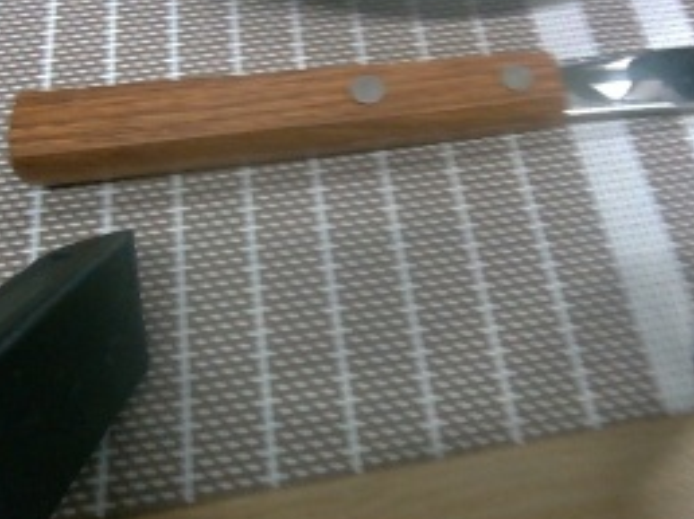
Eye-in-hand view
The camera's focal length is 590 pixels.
(1) Estimate the distance that separates the striped placemat @ (426, 302) and the brown handle @ (143, 127). [centimeters]
Solution: 5.6
(2) Before the grasp: does the brown handle @ (143, 127) fit within a 3 centimeters grip aperture?
Solution: yes
(3) How far does the brown handle @ (143, 127) extend at its longest? [centimeters]
Solution: 9.5
